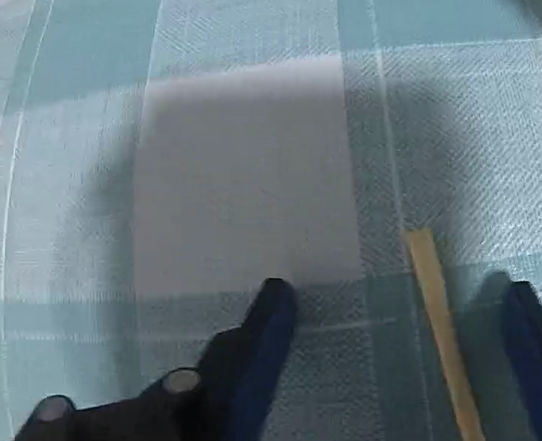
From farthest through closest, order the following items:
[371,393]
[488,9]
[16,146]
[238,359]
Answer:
[16,146]
[488,9]
[371,393]
[238,359]

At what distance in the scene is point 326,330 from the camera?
0.127 m

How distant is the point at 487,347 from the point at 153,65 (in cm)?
14.8

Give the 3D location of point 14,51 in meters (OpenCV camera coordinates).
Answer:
(-0.127, -0.073, 0.183)

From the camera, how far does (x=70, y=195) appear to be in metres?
0.156

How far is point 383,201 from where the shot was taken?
13.3 cm

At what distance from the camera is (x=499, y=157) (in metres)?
0.128

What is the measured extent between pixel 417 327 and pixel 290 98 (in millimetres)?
82

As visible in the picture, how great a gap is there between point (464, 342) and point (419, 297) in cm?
1.8

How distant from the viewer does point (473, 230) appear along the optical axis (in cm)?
12.5

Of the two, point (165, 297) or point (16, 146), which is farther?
point (16, 146)

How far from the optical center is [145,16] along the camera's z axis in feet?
0.558

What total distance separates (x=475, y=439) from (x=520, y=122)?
100mm

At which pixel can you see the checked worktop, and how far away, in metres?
[262,89], 0.150 metres

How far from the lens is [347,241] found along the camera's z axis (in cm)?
13.2

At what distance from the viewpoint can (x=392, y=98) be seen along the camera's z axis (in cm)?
14.1

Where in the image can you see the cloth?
(481, 355)

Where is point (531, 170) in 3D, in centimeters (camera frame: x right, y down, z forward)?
(7.9, -1.5, 12.4)

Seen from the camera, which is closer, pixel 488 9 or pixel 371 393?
pixel 371 393
